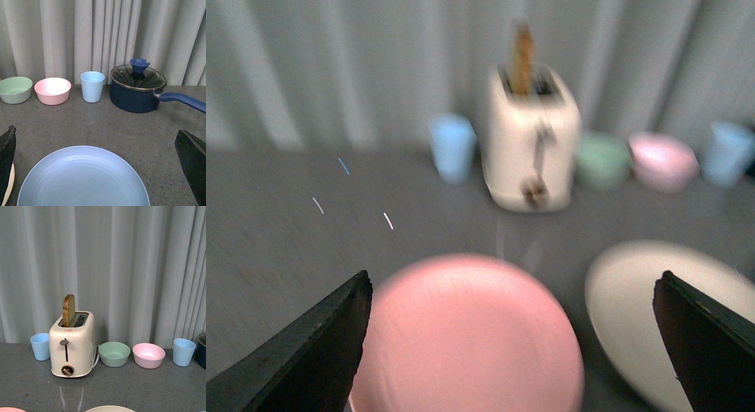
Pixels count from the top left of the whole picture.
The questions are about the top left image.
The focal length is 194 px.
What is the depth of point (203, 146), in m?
0.083
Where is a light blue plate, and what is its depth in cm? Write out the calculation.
Pixel: (83, 177)
Endpoints: (26, 175), (138, 175)
Size in pixels = 138 - 26 = 112 px
Real size ~ 21.0 cm
Depth = focal length * real size / size in pixels = 194 * 21.0 / 112 = 36.4 cm
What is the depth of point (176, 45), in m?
0.658
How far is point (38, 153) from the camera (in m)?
0.440
